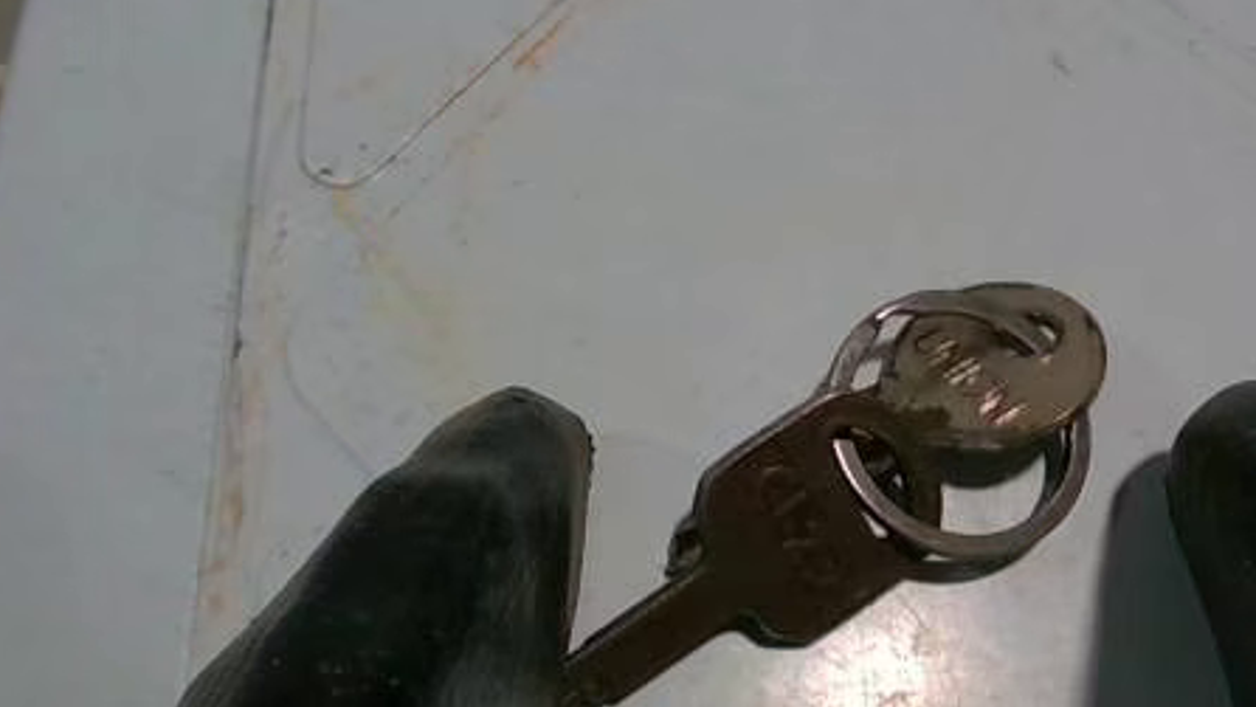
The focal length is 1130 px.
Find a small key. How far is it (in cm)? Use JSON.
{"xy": [787, 556], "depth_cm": 10.0}
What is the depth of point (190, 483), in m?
0.101
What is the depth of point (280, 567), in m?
0.099
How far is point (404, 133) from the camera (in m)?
0.120
